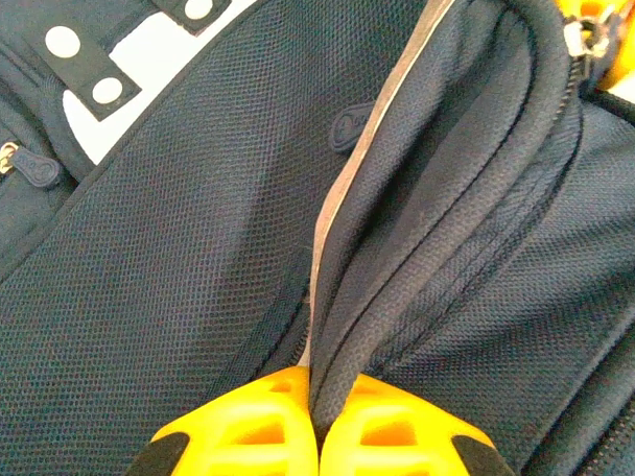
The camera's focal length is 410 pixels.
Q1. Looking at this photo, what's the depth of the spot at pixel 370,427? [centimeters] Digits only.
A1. 7.1

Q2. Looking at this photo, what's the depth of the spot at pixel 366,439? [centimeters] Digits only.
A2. 7.1

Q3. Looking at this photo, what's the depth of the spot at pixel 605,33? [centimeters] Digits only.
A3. 9.2

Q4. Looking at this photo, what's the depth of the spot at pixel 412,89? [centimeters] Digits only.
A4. 9.0

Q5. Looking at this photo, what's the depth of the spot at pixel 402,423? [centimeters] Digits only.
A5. 7.1

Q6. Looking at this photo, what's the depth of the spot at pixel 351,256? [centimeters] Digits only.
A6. 8.9

